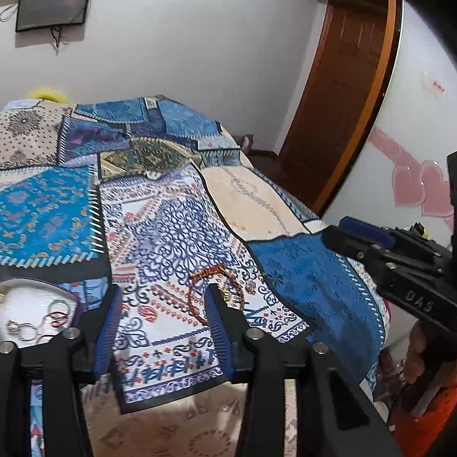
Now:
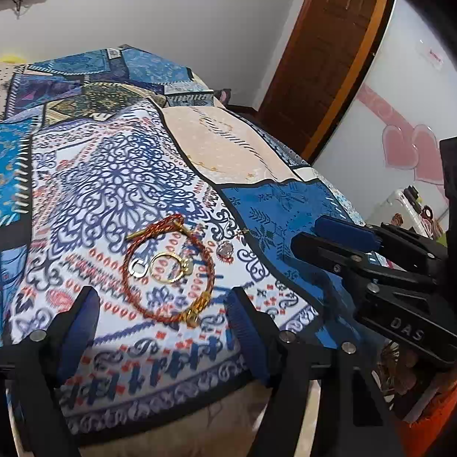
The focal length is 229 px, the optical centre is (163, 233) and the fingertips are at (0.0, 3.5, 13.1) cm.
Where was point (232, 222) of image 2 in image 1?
[255, 268]
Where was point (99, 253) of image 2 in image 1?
[172, 285]
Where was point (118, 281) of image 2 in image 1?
[185, 302]
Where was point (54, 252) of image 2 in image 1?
[142, 282]
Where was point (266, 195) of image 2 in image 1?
[280, 248]
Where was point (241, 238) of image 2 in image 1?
[260, 279]
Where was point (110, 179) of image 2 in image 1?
[176, 236]
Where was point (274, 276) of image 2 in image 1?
[282, 303]
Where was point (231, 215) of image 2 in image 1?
[254, 263]
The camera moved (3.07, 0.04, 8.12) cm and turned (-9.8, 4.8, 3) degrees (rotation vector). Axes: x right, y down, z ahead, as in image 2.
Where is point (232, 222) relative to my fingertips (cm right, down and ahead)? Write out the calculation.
Same point in image 1: (255, 268)
Lens distortion: small
With the camera's turn undone = (255, 268) rotated by (9.8, -4.8, -3) degrees = (233, 224)
Parallax in y = 224 − 222 = 2 px, too small to triangulate
Depth by eye ≈ 16.4 cm
Right of the camera = (x − centre x) × depth ÷ focal length = (232 − 163) × 16.4 ÷ 229 = 4.9 cm
Down from the camera = (y − centre y) × depth ÷ focal length = (222 − 233) × 16.4 ÷ 229 = -0.8 cm
From the fingertips = (right, down, depth) − fingertips = (4.9, -0.8, 16.4) − (0.0, 3.5, 13.1) = (4.9, -4.3, 3.3) cm
Between the fingers? no
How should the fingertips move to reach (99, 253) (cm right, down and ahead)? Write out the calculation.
Same point in image 1: (172, 285)
Lens distortion: small
With the camera's turn undone = (172, 285) rotated by (9.8, -4.8, -3) degrees = (154, 245)
Parallax in x = 154 − 99 = 55 px
Pixels from centre = 154 − 163 = -9 px
Depth = (focal length × move right − pixels from centre × move ahead) ÷ parallax = (229 × 3.07 − (-9) × 8.12) ÷ 55 = (703.03 − (-73.08)) ÷ 55 = 776.11 ÷ 55 = 14.1 cm
Right of the camera ≈ -4.1 cm
Down from the camera ≈ 1.3 cm
From the fingertips = (right, down, depth) − fingertips = (-4.1, 1.3, 14.1) − (0.0, 3.5, 13.1) = (-4.1, -2.2, 1.0) cm
Between the fingers? no
